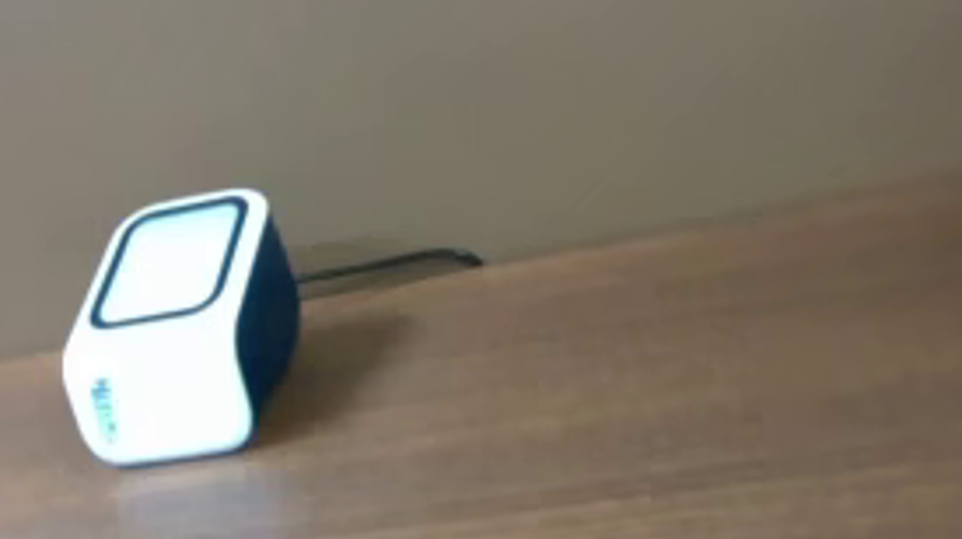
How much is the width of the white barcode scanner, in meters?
0.115 m
